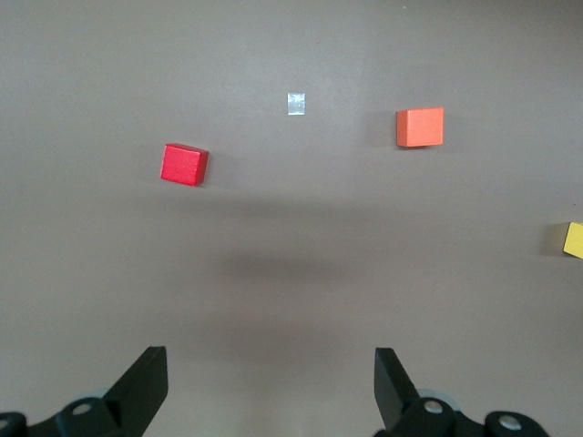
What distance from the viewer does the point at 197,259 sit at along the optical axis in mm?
562

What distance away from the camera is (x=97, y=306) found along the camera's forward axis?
1.891 feet

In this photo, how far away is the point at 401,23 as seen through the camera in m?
0.490

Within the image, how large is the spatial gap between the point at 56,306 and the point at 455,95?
27.95 inches

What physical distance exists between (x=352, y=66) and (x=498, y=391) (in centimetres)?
60.7

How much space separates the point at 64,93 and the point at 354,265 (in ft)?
1.648

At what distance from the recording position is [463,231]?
559 millimetres

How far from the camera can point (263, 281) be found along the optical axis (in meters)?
0.572

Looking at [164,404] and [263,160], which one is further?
[164,404]

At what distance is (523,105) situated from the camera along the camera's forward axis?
1.697ft

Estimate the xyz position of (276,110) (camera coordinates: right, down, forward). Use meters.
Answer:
(-0.026, -0.163, 0.514)

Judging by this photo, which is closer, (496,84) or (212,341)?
(496,84)

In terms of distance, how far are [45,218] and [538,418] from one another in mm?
912

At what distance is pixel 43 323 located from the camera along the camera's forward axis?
1.908 ft

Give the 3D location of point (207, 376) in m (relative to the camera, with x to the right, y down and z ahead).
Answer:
(-0.151, 0.267, 0.609)

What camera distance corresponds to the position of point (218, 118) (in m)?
0.515

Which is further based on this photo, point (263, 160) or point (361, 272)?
point (361, 272)

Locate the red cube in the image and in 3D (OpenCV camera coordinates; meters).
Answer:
[183, 166], at (-0.151, -0.077, 0.479)
